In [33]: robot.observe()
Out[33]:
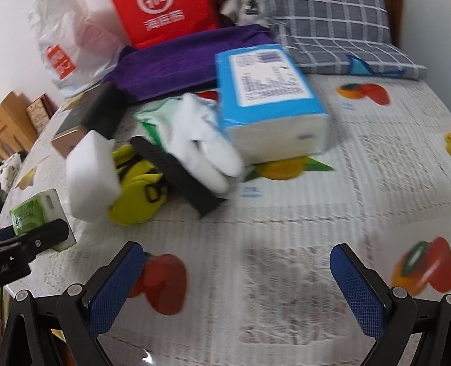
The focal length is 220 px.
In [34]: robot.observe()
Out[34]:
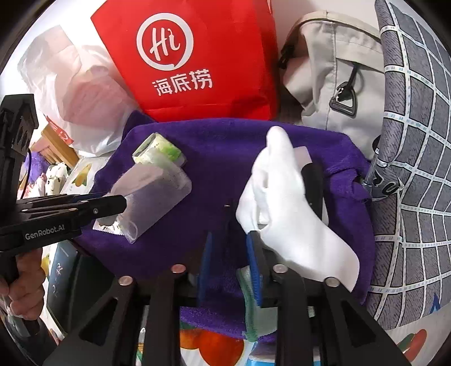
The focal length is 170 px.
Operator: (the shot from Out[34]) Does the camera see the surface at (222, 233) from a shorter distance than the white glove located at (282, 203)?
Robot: No
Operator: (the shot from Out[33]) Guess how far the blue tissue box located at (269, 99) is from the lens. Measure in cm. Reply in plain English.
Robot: 17.8cm.
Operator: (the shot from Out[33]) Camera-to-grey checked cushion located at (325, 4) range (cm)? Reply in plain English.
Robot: Looks like 28.5cm.
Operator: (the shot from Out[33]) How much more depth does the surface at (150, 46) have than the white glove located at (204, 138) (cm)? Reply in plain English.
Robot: By about 24.4cm.
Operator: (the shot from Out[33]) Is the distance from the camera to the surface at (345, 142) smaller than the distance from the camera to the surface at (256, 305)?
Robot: No
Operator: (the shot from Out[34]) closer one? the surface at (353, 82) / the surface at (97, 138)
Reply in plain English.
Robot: It's the surface at (353, 82).
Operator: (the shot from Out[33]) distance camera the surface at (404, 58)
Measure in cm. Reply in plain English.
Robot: Maybe 24.0cm.
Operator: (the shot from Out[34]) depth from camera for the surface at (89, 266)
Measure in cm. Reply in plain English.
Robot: 12.7cm from the camera.
